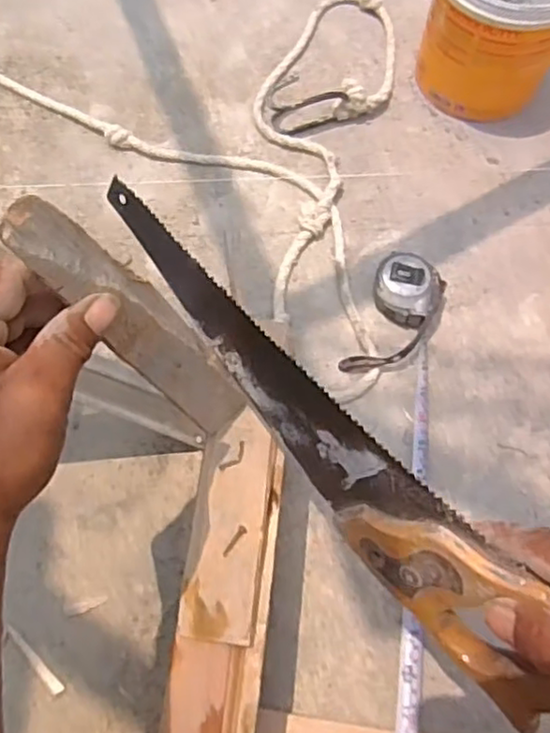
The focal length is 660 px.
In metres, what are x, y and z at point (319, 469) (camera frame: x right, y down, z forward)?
(0.027, 0.060, 0.414)

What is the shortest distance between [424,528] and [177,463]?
0.30 m

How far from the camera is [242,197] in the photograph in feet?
2.36

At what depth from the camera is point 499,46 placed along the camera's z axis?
25.19 inches

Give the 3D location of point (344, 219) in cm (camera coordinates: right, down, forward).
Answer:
(7.5, -16.4, 70.7)

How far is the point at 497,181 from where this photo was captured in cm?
72.3

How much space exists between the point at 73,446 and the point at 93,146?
0.35m

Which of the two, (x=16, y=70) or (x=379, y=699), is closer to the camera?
(x=379, y=699)

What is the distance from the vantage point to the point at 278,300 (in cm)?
66.9

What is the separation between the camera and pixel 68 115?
75.8 cm

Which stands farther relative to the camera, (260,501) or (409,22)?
(409,22)

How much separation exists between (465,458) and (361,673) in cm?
19.9

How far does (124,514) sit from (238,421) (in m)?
0.18

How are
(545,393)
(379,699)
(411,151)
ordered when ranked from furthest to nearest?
(411,151) → (545,393) → (379,699)

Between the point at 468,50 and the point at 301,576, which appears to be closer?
the point at 301,576

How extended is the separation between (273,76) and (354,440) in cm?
56.0

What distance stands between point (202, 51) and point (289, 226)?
0.29 m

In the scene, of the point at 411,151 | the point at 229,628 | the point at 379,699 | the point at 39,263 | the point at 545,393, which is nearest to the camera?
the point at 39,263

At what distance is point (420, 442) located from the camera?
60.8 centimetres

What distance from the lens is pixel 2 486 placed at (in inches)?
10.43

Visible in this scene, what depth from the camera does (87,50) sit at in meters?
0.80

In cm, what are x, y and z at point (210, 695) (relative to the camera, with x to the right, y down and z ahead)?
(-4.2, 20.5, 45.1)

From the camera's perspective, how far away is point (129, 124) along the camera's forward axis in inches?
29.73
